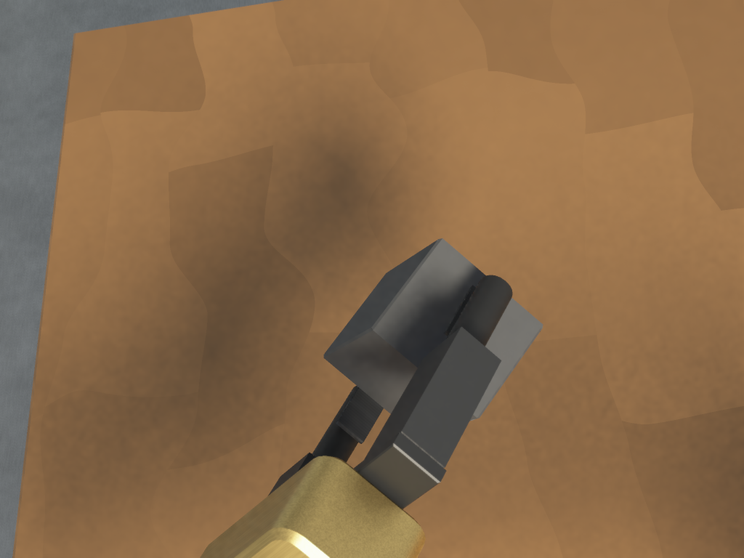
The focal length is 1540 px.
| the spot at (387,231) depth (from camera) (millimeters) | 805 |
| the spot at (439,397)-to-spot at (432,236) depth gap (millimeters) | 326 |
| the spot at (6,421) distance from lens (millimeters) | 1579 |
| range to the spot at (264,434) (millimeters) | 737 |
